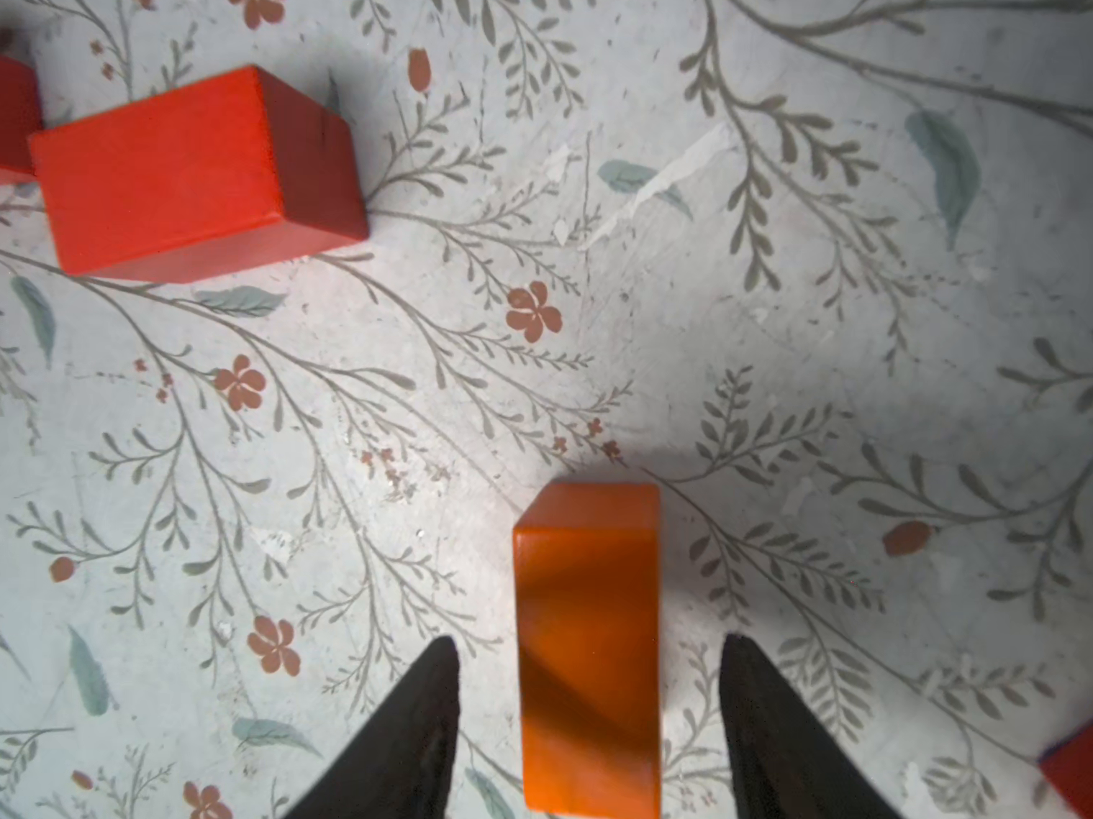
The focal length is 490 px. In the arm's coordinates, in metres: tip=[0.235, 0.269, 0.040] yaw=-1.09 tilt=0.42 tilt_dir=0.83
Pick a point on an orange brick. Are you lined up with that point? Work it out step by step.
Orange brick: pixel (590, 648)
Where the gripper would land: (601, 657)
Offset right in the picture: about -0.002 m
Offset up in the picture: about 0.002 m
Picture right, in the arm's axes = (cos(yaw), sin(yaw)) = (cos(-1.09), sin(-1.09)) = (0.462, -0.887)
Picture up, in the arm's axes = (-sin(yaw), cos(yaw)) = (0.887, 0.462)
Move = offset right * picture right + offset up * picture up = -0.002 * (0.462, -0.887) + 0.002 * (0.887, 0.462) = (0.001, 0.003) m
Goal = tip + move = (0.235, 0.269) + (0.001, 0.003) = (0.236, 0.272) m
Length of the move = sqrt(0.001^2 + 0.003^2) = 0.003 m
Lined up (within 0.02 m)? 0.003 < 0.02, so yes
